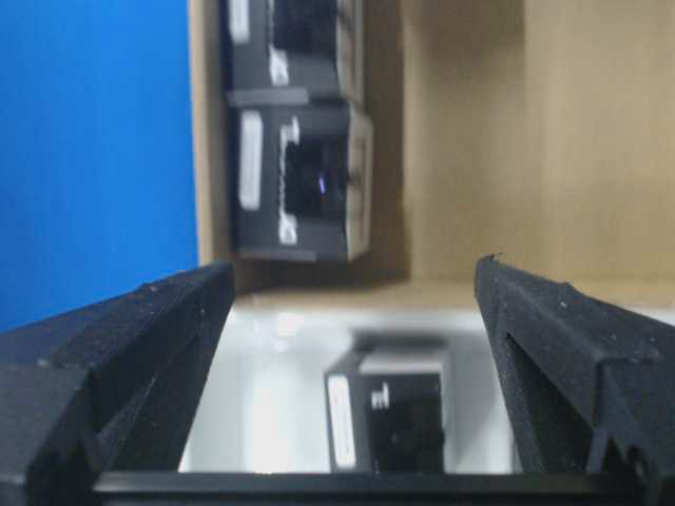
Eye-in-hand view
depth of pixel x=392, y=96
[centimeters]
I'd estimate 31.5 centimeters.
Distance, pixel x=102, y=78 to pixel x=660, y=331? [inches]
It comes to 12.5 inches.
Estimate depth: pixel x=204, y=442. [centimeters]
It's roughly 34.9 centimeters from the lens.
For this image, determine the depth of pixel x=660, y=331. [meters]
Approximately 0.101 meters.
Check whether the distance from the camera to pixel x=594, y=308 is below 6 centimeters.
No.
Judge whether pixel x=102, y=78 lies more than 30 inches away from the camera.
No.
